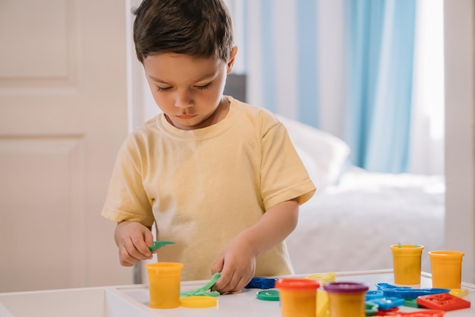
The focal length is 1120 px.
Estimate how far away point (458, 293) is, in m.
1.672
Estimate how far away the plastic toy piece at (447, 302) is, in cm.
157.9
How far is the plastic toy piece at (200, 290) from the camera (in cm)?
169.4
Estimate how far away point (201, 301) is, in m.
1.614
